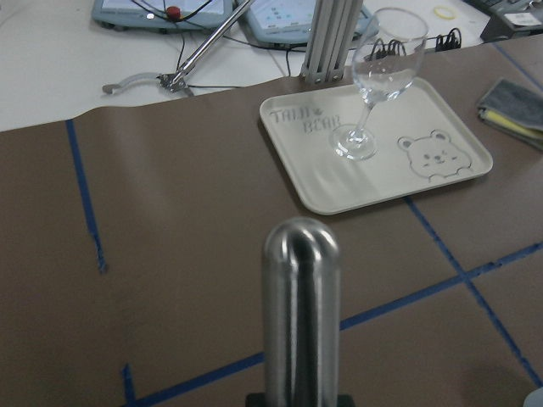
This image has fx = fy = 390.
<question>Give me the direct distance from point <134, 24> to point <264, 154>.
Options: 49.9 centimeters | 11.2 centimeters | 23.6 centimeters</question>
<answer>49.9 centimeters</answer>
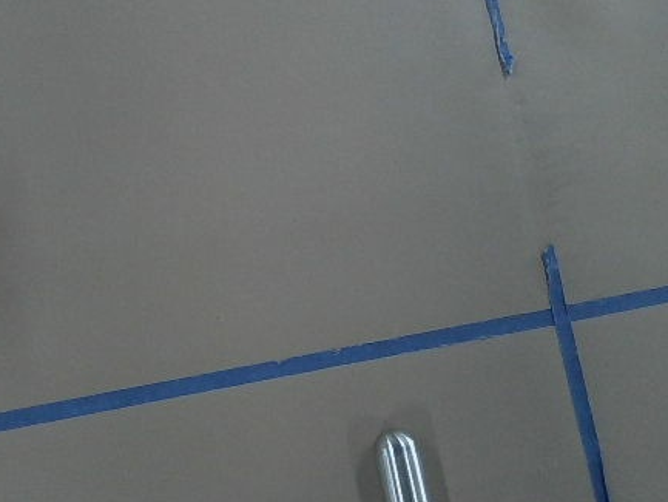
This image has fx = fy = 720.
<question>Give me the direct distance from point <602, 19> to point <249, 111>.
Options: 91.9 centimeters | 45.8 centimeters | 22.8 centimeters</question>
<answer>22.8 centimeters</answer>
